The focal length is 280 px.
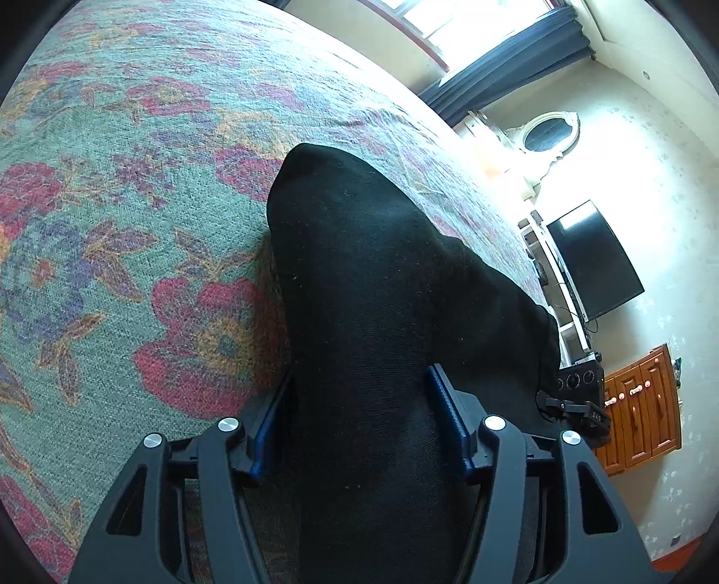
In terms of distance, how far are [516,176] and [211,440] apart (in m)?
2.638

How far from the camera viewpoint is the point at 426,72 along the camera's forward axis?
220.0 centimetres

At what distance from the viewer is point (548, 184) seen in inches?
81.24

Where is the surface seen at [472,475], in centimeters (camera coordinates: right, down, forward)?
(3.1, 4.9, 6.2)

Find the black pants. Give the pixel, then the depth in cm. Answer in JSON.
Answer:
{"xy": [382, 279], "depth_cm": 11.8}

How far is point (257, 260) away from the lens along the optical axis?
143mm

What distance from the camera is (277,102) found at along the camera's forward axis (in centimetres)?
23.3

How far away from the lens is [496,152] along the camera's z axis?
210.6 cm

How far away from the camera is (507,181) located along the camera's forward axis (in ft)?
6.661

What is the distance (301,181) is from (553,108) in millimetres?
3619

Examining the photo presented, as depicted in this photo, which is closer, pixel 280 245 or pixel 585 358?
pixel 280 245

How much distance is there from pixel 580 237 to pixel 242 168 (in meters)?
2.285

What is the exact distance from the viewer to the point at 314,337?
100 millimetres

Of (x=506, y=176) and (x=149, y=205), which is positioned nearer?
(x=149, y=205)

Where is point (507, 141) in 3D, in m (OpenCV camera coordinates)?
(1.582, -1.734, 2.317)

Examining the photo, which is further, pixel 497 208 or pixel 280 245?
pixel 497 208

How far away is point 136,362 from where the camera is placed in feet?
0.264

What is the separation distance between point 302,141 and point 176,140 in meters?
0.125

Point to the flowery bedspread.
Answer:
(135, 180)
